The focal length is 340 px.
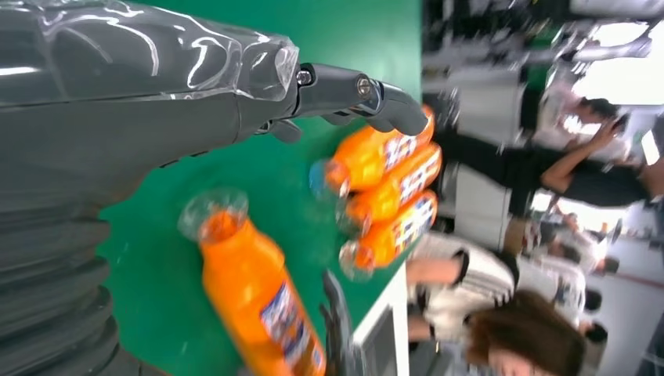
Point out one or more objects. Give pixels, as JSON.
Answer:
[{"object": "orange bottle", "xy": [258, 305]}]

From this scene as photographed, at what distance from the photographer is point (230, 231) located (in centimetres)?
28.5

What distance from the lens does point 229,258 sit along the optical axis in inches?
11.19
